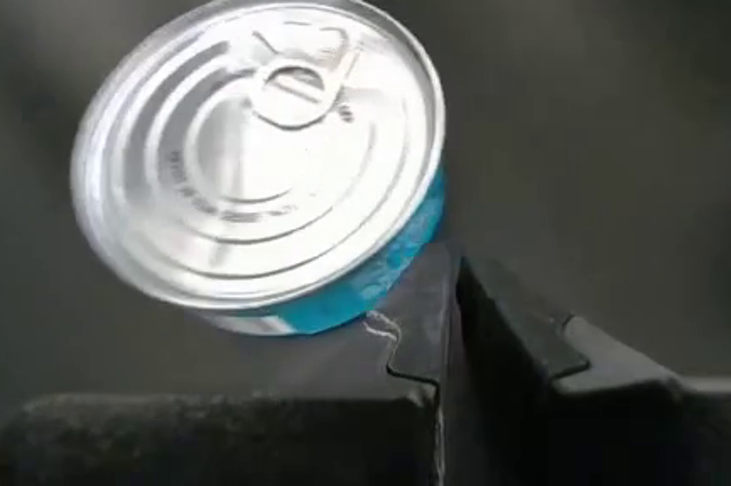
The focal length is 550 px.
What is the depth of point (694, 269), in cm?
13.4
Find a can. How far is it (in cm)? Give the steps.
Position in the image: (257, 176)
Edges: (73, 157), (440, 165)
Span in the image = √((440 − 73)² + (165 − 157)²) = 367 px
Real span ≈ 7.9 cm
Depth = focal length × real span / span in the image = 550 × 7.9 / 367 = 11.8 cm
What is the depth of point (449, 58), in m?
0.172
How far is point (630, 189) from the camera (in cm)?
14.5
